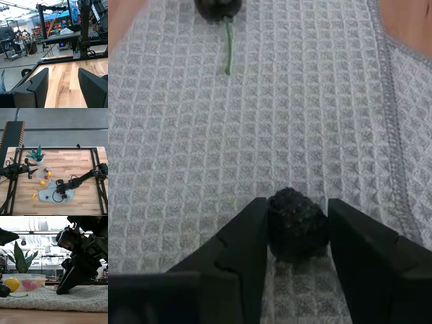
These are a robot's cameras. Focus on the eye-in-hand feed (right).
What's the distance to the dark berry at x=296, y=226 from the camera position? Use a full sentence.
Judging by eye, the dark berry at x=296, y=226 is 97mm from the camera.
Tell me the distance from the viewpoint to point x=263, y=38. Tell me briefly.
Point x=263, y=38 appears at a camera distance of 147mm.
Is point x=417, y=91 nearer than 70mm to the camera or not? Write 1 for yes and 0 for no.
0
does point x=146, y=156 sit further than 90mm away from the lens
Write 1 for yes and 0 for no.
1
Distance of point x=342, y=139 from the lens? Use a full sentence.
Seen from the camera, point x=342, y=139 lies at a depth of 125mm.
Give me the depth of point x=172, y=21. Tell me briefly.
The image puts point x=172, y=21 at a depth of 151mm.
